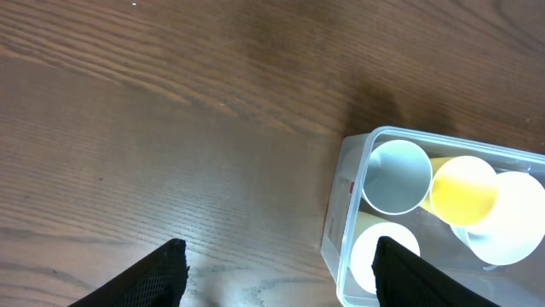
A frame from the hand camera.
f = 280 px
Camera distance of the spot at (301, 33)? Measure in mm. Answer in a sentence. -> The distance between the lens and the spot at (301, 33) is 343 millimetres.
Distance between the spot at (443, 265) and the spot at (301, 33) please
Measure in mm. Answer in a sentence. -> In the real scene, the spot at (443, 265) and the spot at (301, 33) are separated by 379 millimetres, point to point.
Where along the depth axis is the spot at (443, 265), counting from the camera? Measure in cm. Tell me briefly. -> The spot at (443, 265) sits 39.6 centimetres from the camera.
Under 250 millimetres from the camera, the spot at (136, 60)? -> No
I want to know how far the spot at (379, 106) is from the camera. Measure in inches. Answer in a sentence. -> The camera sees the spot at (379, 106) at a depth of 14.3 inches.
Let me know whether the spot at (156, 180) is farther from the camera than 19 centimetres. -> Yes
